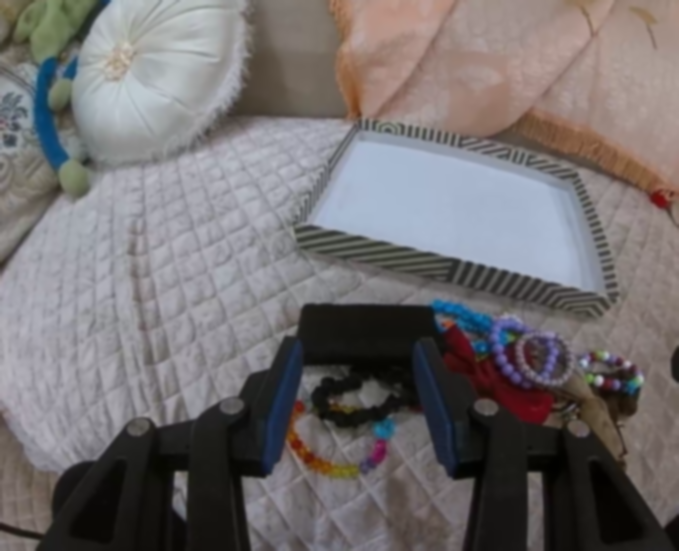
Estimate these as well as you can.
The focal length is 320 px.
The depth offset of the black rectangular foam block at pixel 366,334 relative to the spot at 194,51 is -13.2 centimetres.
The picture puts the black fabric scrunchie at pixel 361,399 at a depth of 22.3 centimetres.
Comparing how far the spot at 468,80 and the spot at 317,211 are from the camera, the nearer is the spot at 317,211.
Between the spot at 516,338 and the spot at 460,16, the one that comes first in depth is the spot at 516,338.
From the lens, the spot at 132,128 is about 39.1 centimetres away.
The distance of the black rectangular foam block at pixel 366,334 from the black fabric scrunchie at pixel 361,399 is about 5.0 centimetres.
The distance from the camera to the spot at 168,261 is 31.2 centimetres.
